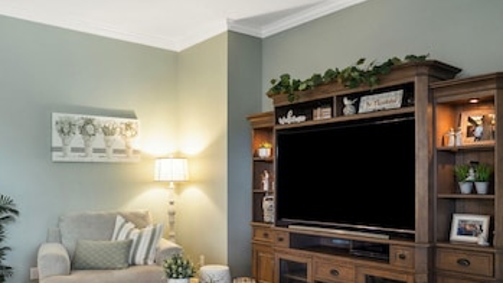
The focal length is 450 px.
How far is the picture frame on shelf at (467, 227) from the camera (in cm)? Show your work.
Opposite edges: (450, 229), (489, 229)
Real span ≈ 26.2 cm
Span in the image = 489 − 450 = 39 px
Distance from the camera = focal length × real span ÷ span in the image = 450 × 26.2 ÷ 39 = 302.3 cm
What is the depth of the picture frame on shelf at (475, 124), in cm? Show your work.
Opposite edges: (477, 103), (477, 142)
Real span ≈ 26.3 cm
Span in the image = 142 − 103 = 39 px
Distance from the camera = focal length × real span ÷ span in the image = 450 × 26.3 ÷ 39 = 303.5 cm
